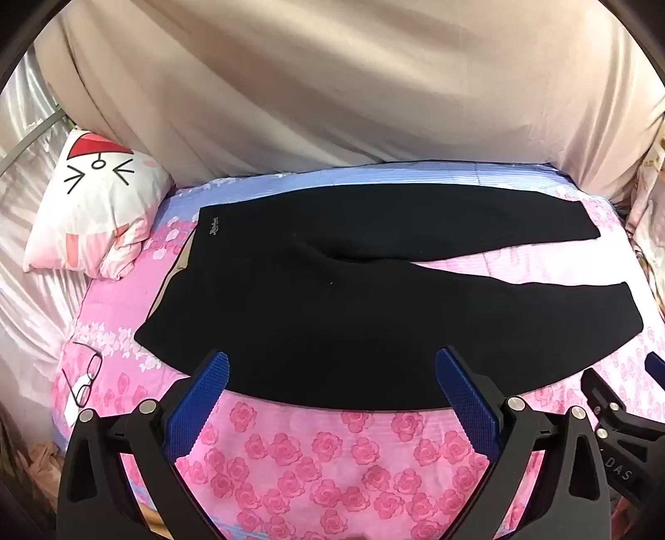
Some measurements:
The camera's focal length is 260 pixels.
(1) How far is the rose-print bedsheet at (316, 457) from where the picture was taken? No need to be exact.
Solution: 0.24 meters
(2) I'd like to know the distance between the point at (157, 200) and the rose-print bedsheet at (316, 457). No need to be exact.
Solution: 0.65 meters
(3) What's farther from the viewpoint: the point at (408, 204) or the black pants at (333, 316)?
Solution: the point at (408, 204)
